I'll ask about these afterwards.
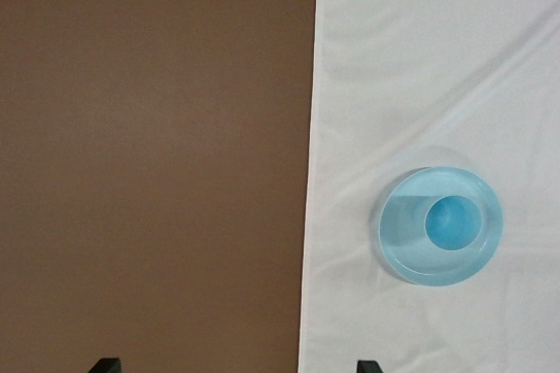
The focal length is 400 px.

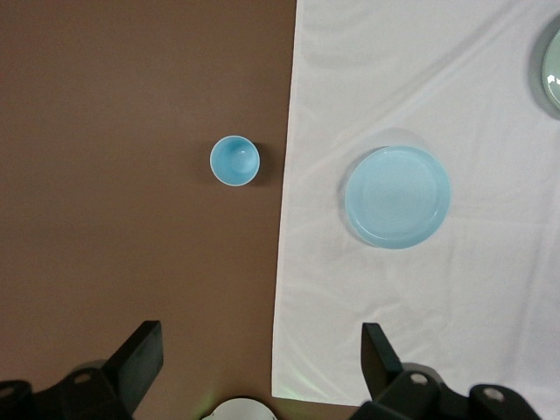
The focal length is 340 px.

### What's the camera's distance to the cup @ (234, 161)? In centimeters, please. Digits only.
58.8

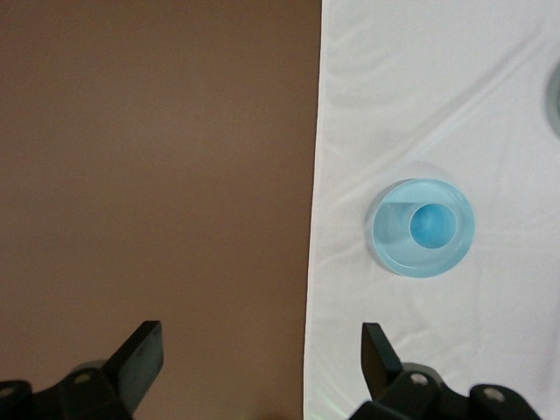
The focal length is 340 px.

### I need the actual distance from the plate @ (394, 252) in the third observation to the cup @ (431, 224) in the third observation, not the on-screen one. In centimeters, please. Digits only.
8.4

